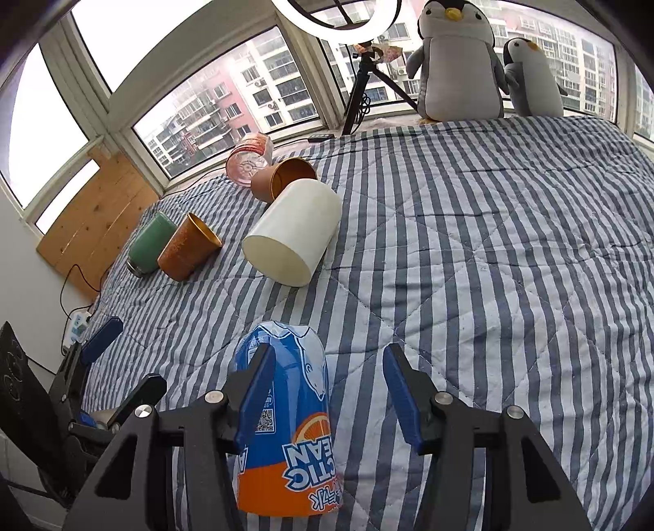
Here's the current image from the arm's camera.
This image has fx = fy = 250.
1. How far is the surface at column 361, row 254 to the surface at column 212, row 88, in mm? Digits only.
670
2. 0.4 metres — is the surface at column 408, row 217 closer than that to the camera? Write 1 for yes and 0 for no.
1
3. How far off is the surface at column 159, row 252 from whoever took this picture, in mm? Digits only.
389
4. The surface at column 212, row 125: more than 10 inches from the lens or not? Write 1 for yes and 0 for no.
1
